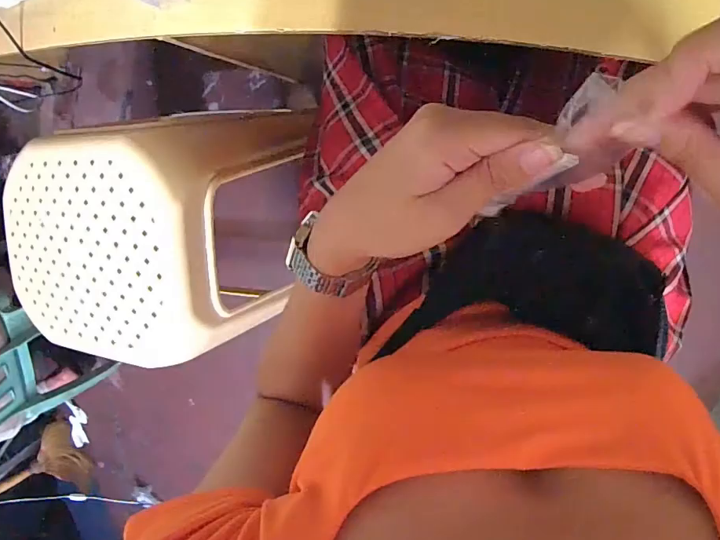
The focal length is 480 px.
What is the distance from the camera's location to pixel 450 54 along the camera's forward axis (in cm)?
56.6

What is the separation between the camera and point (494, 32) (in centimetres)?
38.9

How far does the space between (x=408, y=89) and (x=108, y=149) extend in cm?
35.2

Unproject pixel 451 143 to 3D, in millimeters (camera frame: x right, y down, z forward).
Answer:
(38, -54, 197)

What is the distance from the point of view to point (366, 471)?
210 millimetres

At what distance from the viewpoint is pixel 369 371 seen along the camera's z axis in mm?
283

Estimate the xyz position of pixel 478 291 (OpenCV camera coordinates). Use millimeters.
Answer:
(106, 21, 426)

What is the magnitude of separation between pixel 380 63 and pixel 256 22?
0.506 ft

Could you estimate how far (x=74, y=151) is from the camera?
474 millimetres

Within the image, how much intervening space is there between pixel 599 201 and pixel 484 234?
0.382ft

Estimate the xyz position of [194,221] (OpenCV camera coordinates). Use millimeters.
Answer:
(-175, -46, 484)

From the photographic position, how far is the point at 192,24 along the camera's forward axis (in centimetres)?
44.9

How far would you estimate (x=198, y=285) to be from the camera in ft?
1.663

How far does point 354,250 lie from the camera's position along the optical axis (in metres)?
0.245

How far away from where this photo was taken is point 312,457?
23.3cm
